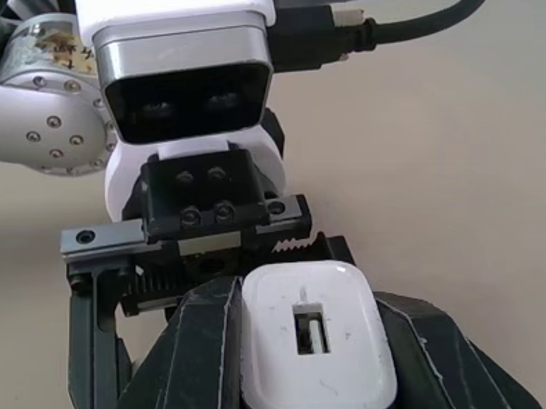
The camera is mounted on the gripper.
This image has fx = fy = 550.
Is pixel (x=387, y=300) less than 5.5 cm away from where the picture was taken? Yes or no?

no

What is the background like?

A plain beige surface

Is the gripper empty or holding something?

The gripper is holding a white object with rounded corners between its dark fingers.

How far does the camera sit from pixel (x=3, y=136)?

22.5 cm

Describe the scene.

A robot gripper with dark fingers holds a white, rounded object that has a rectangular slot in its face. Above it are a camera-like module with a glossy black front and a black cable plugged in at the side. Part of a silvery-white robot arm shows at the left, against a plain beige background.

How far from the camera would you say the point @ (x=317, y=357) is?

7.8 cm

